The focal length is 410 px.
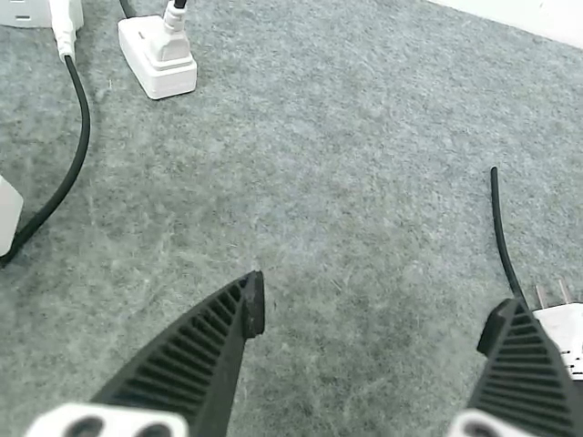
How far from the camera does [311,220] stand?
8.41 inches

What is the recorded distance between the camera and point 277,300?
0.611 ft

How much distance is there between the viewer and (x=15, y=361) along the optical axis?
149mm

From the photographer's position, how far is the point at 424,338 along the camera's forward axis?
0.20 meters

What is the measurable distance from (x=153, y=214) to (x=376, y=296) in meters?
0.11

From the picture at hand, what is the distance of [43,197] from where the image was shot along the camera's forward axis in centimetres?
18.5

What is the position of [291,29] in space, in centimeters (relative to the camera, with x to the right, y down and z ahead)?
(0.2, -13.3, 29.5)

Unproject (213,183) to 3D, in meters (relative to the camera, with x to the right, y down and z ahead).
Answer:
(-0.038, -0.017, 0.210)

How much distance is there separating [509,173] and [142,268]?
9.23 inches

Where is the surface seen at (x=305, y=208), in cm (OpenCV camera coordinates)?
(0.9, -0.5, 21.7)

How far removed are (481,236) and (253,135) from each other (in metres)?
0.14

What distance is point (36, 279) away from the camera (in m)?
0.17

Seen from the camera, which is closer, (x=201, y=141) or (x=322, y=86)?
(x=201, y=141)

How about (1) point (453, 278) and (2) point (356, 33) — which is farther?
(2) point (356, 33)

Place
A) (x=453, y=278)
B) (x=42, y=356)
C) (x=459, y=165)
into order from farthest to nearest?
1. (x=459, y=165)
2. (x=453, y=278)
3. (x=42, y=356)

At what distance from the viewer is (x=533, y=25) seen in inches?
15.21

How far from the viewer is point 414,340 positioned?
19.5 centimetres

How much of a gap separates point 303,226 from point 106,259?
0.09 metres

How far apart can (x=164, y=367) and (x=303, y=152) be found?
0.559 ft

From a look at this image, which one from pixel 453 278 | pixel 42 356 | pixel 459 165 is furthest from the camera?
pixel 459 165

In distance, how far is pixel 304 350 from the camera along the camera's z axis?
0.586 feet

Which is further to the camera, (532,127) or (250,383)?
(532,127)

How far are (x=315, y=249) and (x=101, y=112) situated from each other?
13.2 cm
